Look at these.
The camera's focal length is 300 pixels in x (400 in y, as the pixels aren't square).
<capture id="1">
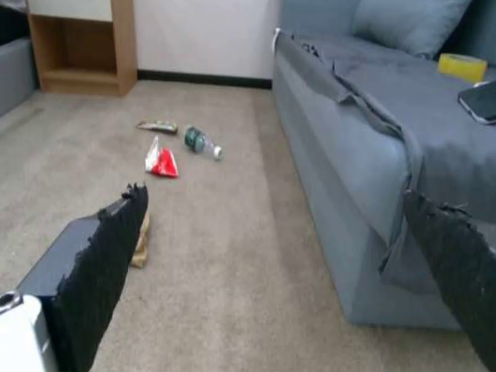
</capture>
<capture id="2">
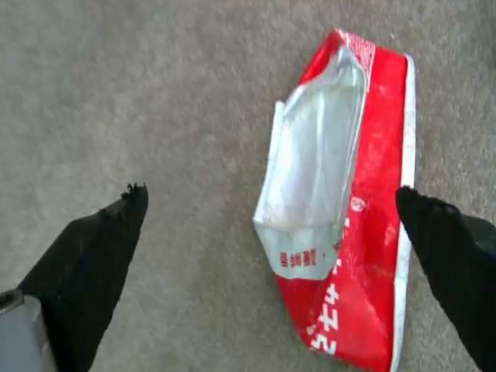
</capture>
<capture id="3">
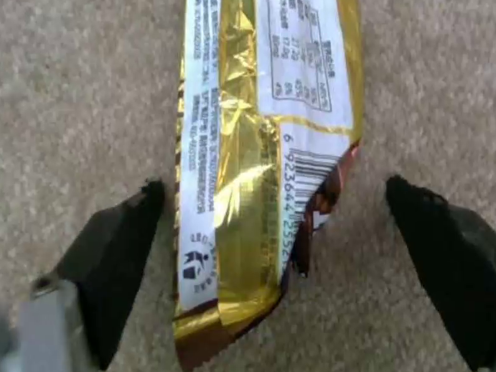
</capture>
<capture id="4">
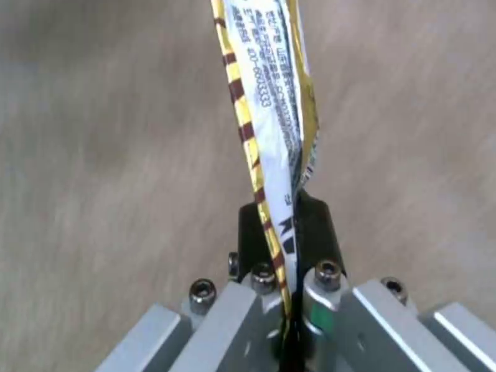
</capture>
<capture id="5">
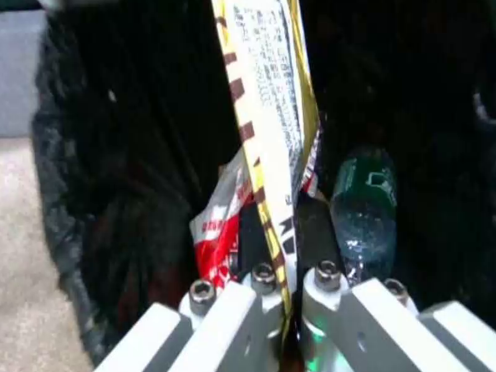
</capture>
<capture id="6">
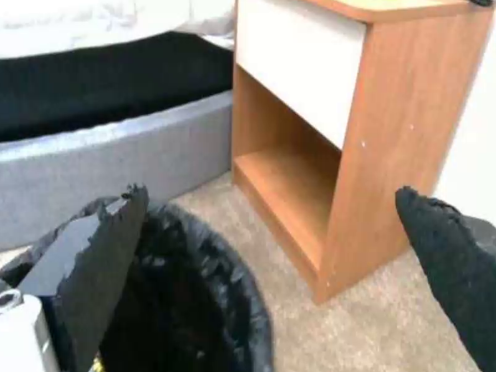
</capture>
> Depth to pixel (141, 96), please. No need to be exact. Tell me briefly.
73 centimetres, roughly.
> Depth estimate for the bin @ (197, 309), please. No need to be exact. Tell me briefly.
Approximately 38 centimetres.
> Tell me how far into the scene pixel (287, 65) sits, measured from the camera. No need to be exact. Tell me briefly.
Close to 57 centimetres.
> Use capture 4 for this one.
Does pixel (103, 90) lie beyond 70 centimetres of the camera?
no
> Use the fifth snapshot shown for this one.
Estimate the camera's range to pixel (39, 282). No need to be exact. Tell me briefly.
Close to 46 centimetres.
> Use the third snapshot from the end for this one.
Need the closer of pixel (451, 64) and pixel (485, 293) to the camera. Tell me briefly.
Pixel (485, 293) is closer to the camera.
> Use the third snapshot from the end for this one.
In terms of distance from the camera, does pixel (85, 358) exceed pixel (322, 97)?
no
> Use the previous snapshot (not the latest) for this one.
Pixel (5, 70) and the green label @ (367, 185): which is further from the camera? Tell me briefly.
It's pixel (5, 70).
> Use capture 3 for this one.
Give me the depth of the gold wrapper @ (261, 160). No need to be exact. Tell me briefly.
It's 10 centimetres away.
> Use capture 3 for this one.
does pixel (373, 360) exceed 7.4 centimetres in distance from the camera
yes
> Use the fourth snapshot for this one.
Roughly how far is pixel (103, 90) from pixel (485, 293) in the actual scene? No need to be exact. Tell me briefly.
Approximately 43 centimetres.
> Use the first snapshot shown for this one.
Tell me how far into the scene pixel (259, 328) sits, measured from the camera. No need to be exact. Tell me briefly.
Depth: 59 centimetres.
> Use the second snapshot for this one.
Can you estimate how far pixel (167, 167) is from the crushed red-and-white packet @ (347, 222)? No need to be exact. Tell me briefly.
They're about 13 centimetres apart.
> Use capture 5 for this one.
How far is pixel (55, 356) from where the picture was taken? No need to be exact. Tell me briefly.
It's about 40 centimetres away.
